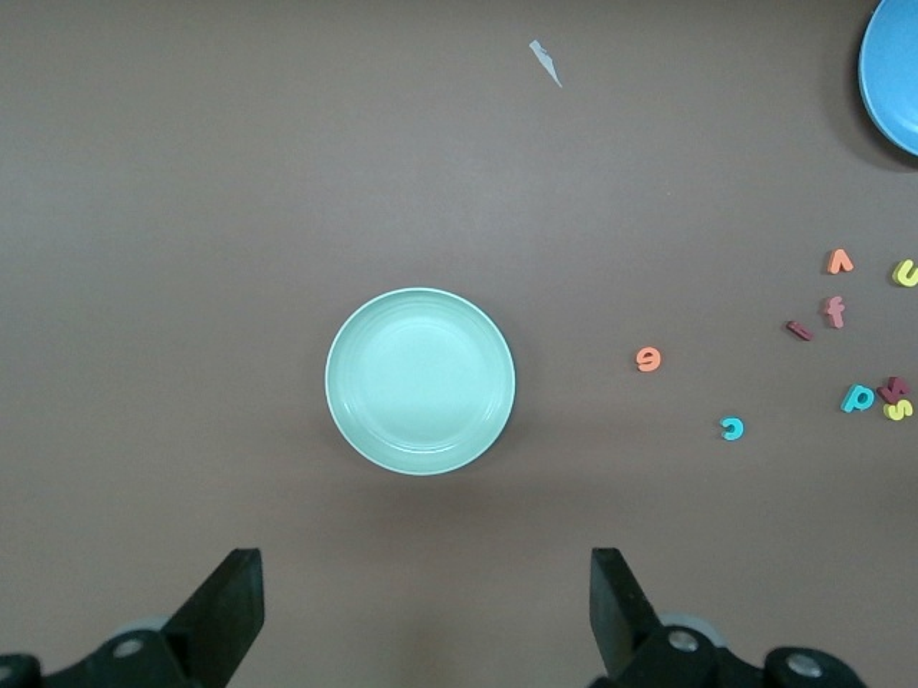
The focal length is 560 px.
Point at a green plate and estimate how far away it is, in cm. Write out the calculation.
Pixel: (419, 369)
Edges: (326, 381), (514, 381)
Size in the image = 514 - 326 = 188 px
Actual size ≈ 19.5 cm
Depth = focal length × actual size / size in the image = 560 × 19.5 / 188 = 58.1 cm
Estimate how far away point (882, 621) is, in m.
0.615
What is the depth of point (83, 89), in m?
0.575
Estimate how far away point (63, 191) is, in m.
0.587
